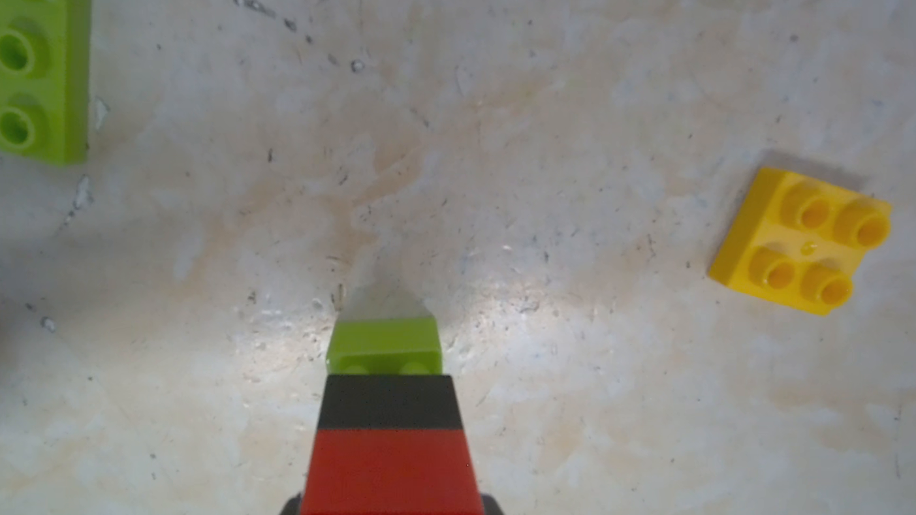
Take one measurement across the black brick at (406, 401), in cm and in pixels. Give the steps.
Real span ≈ 2.9 cm
Edges: (321, 403), (457, 401)
Span in pixels = sqrt((457 - 321)^2 + (403 - 401)^2) = 136 px
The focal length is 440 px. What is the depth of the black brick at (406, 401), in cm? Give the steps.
Depth = focal length * real span / span in pixels = 440 * 2.9 / 136 = 9.4 cm
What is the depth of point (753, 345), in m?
0.139
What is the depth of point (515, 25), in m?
0.112
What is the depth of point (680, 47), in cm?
11.3
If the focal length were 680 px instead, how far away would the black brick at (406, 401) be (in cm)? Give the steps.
Depth = focal length * real span / span in pixels = 680 * 2.9 / 136 = 14.5 cm
